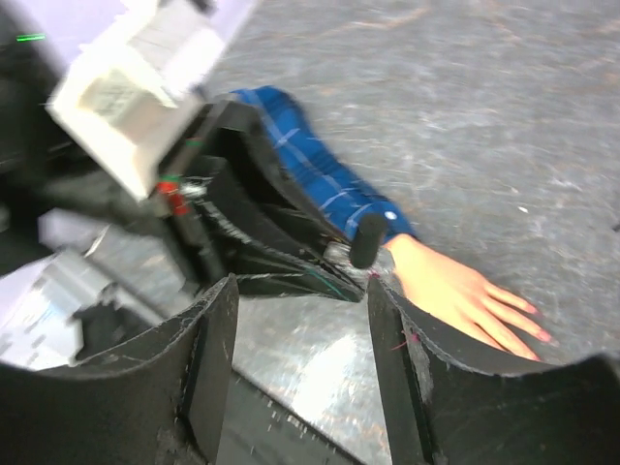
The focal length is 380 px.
How far is the blue plaid sleeve beyond where the jaws currently end, along the gripper axis in centimetres? Format: JSON
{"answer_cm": 28.5}
For alignment with the blue plaid sleeve, would you move the gripper left or right? Format: JSON
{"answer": "right"}
